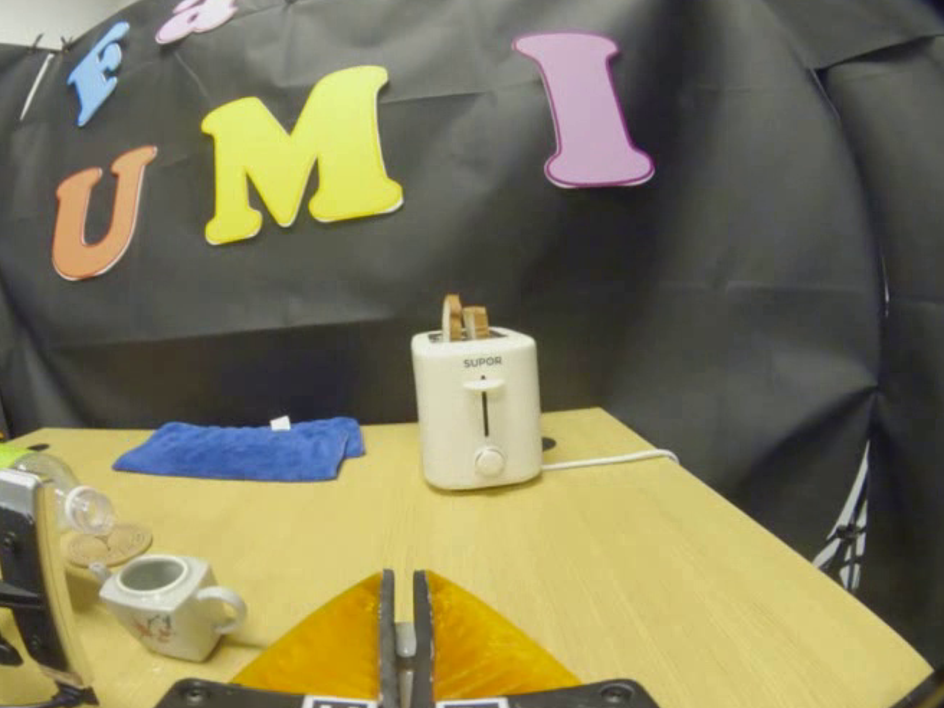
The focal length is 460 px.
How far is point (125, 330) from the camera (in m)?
0.750
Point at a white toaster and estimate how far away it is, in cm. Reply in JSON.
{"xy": [472, 373], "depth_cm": 42.2}
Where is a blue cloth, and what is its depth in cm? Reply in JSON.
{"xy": [216, 452], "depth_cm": 57.6}
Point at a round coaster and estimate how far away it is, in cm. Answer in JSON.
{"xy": [114, 546], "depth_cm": 33.0}
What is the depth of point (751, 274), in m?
0.499
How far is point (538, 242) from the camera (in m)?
0.595
